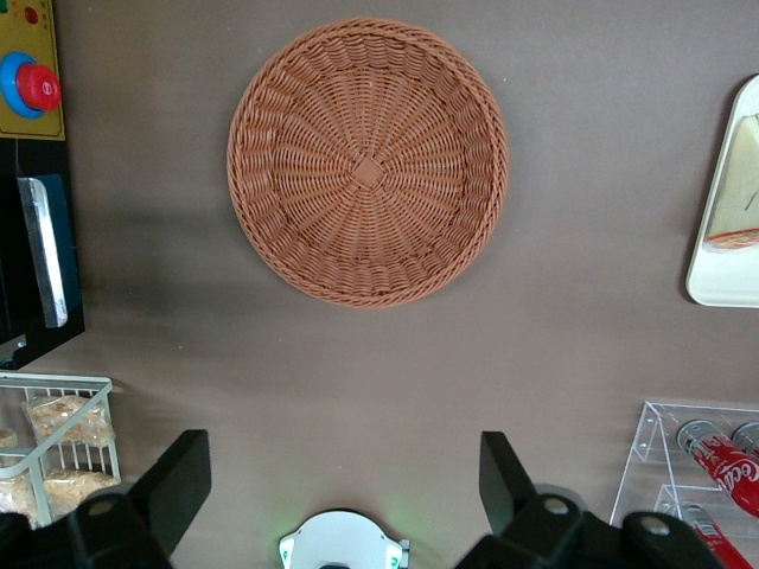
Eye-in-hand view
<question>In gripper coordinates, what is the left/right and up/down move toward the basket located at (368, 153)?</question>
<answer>0.2 cm left / 14.5 cm up</answer>
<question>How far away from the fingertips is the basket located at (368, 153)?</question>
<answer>~40.5 cm</answer>
